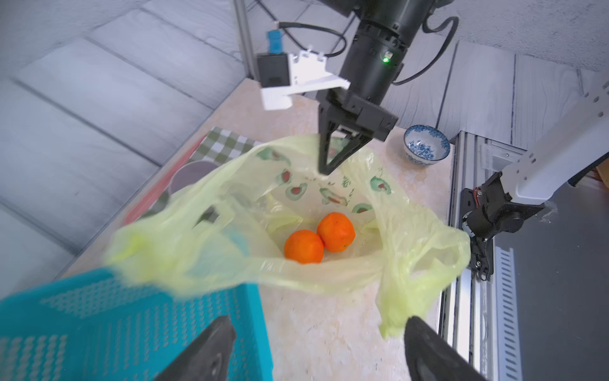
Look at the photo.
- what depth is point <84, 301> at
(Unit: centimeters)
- about 32.4 centimeters
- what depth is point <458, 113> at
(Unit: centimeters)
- about 61.0 centimeters
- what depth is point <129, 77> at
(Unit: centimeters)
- about 44.2 centimeters
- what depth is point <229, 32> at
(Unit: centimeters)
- about 63.2 centimeters
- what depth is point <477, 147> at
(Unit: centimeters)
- about 62.1 centimeters
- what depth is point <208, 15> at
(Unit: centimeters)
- about 56.2 centimeters
